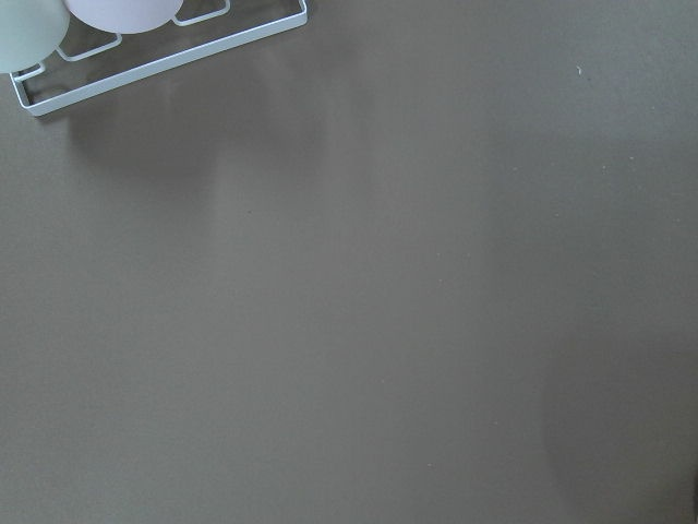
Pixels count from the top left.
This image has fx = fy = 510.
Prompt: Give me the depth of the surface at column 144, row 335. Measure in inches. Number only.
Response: 14.6

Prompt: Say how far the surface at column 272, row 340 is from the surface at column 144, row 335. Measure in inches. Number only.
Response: 3.6

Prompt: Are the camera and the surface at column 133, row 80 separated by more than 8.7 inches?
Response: yes

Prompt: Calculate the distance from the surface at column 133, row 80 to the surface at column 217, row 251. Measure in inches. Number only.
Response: 6.0

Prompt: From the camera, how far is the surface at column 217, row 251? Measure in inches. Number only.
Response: 15.0

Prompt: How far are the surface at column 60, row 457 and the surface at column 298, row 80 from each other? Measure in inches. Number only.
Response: 13.0

